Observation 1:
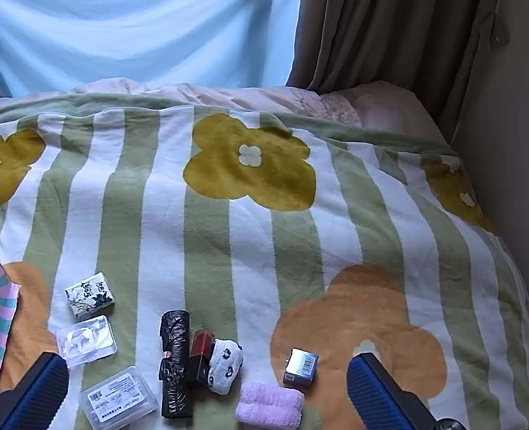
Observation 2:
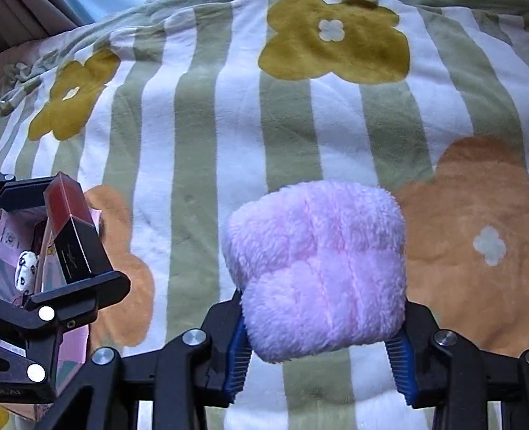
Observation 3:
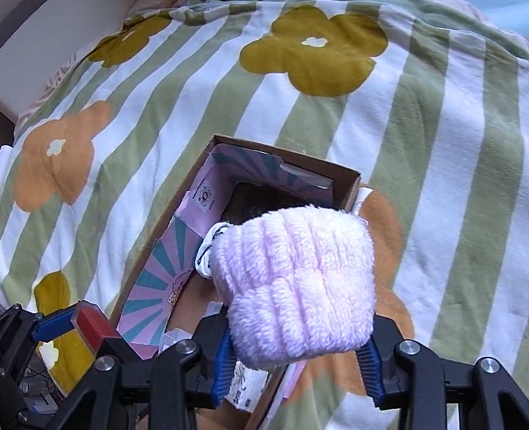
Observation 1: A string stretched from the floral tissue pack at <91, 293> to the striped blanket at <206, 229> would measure 7.5 inches.
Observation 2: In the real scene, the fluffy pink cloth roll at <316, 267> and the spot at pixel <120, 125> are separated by 19.4 inches, point to point.
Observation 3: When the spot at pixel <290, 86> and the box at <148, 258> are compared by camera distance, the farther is the spot at pixel <290, 86>.
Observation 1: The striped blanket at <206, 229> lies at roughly 19.0 inches from the camera.
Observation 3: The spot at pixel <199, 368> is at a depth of 2.9 inches.
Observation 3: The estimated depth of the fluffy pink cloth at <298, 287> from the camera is 3.4 inches.
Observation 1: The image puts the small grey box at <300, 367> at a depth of 14.5 inches.
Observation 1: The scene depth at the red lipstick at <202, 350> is 14.2 inches.
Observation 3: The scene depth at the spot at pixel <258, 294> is 3.4 inches.
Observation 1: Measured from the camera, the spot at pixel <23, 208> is 18.1 inches away.
